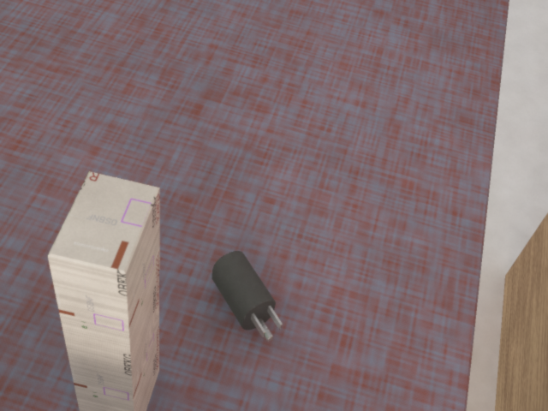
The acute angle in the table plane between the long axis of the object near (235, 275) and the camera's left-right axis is 59°.
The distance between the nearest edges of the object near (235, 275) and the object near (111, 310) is 6 cm.
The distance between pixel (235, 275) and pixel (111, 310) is 17 cm.
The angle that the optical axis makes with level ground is 50°.
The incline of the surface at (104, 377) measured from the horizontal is 90°.
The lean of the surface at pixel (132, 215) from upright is 90°.
